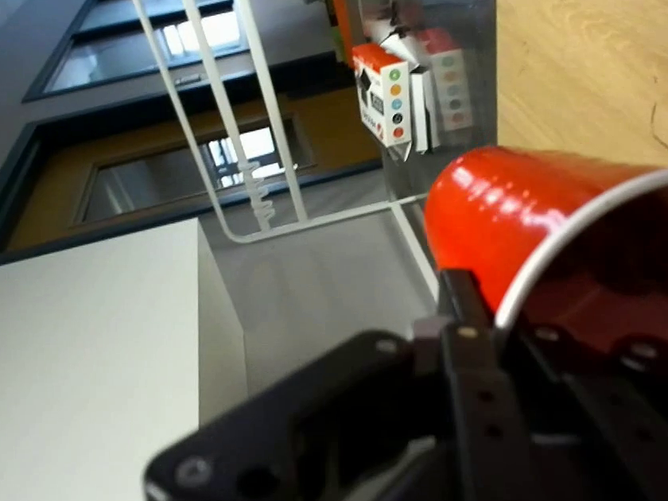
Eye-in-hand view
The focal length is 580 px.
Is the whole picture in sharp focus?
No, the picture is rather soft, and the gripper close to the camera is blurry.
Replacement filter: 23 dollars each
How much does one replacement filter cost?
23 dollars
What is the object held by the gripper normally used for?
Holding drinks
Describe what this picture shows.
A black gripper holds a red cup with a pale rim near a wooden surface, with a small box with coloured dots, a white rail and a door with a window in the background.
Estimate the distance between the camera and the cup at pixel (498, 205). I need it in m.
0.16 m
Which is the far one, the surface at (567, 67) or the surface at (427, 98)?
The surface at (427, 98)
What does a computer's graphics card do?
It processes and produces the images shown on the screen.
